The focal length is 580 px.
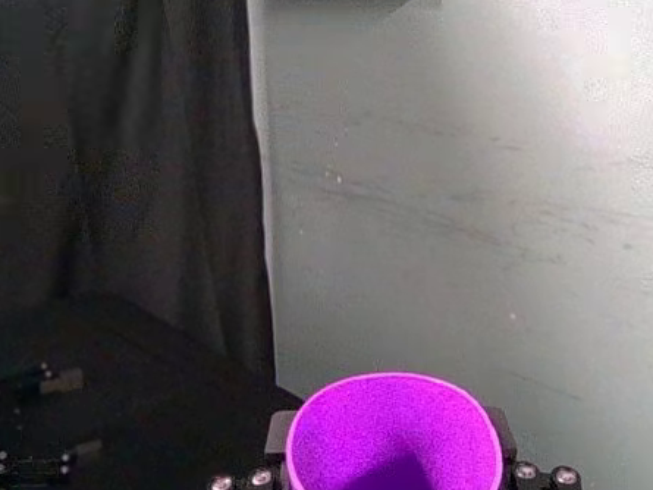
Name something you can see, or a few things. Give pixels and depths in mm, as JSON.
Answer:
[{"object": "dark curtain", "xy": [57, 87], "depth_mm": 838}, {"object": "cup", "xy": [394, 461], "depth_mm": 164}]

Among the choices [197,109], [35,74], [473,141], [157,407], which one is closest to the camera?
[157,407]

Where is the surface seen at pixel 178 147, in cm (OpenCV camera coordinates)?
(-24.6, -16.3, 96.6)

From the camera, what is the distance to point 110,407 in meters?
0.674

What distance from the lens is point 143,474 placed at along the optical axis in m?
0.578

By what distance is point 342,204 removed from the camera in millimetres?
947

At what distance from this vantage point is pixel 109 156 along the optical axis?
91.5cm

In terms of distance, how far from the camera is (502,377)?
32.78 inches

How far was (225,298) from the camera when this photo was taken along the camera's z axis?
105.2 centimetres

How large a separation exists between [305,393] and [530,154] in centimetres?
66.3

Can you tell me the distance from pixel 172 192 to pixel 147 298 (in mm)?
188

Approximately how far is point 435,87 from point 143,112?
1.525 feet

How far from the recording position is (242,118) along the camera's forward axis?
96.8 centimetres

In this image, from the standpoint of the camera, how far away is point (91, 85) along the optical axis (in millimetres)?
866

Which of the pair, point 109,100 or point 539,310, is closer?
point 539,310

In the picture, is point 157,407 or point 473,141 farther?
point 473,141

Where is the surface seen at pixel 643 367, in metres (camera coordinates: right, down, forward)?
(0.388, 0.150, 0.695)

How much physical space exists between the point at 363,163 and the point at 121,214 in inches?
15.94
